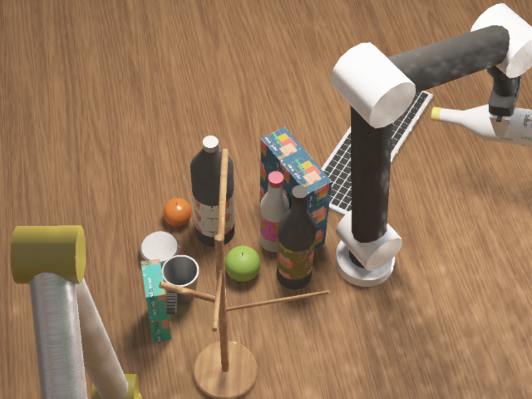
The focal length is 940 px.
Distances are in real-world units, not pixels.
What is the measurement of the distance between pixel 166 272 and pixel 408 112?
0.74 meters

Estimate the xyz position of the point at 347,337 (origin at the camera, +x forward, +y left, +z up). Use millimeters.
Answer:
(1943, -169, -286)

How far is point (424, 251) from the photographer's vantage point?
2070 millimetres

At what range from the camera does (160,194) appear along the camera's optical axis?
2150mm

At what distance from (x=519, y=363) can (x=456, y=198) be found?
1.388 ft

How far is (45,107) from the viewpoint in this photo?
2.30m

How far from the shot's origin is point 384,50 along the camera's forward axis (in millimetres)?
2432

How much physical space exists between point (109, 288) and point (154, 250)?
0.406 ft

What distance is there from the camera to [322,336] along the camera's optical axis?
194.4 centimetres

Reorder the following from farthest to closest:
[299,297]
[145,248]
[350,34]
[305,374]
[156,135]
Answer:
1. [350,34]
2. [156,135]
3. [145,248]
4. [305,374]
5. [299,297]

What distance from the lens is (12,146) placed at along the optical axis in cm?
222.7

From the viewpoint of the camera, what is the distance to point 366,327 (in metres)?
1.96

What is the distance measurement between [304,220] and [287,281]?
0.664ft

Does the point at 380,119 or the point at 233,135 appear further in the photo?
the point at 233,135

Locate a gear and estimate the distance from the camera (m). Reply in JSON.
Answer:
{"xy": [171, 304], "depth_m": 1.656}

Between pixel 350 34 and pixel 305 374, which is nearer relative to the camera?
pixel 305 374

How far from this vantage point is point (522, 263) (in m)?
2.06

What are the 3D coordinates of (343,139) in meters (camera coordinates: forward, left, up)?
(2.237, -0.185, 0.143)
